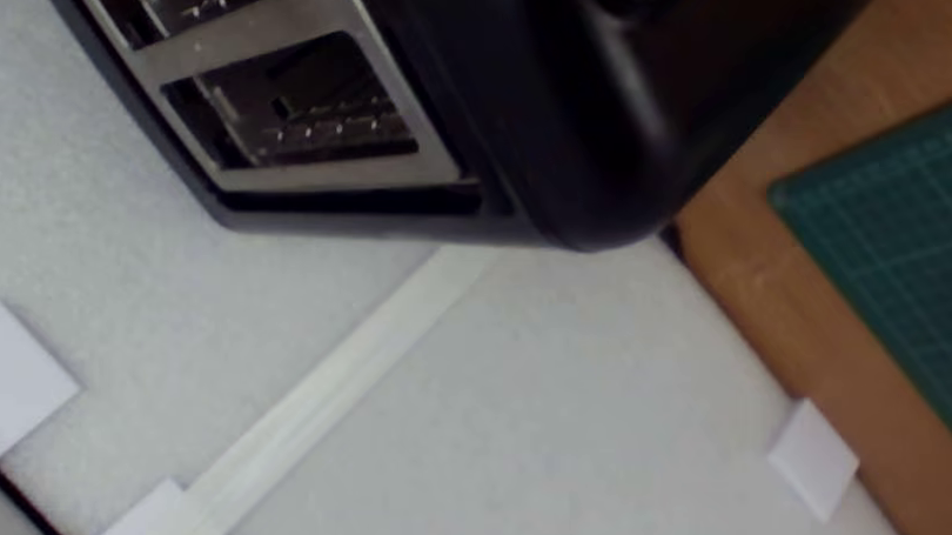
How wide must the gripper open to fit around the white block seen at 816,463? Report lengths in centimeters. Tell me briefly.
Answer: Approximately 8.0 cm.
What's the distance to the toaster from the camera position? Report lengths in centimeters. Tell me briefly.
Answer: Roughly 28.3 cm from the viewpoint.
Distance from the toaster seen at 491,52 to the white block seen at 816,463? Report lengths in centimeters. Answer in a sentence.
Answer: It's about 58.7 cm.
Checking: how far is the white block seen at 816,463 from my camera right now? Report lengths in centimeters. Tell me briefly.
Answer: 75.2 cm.
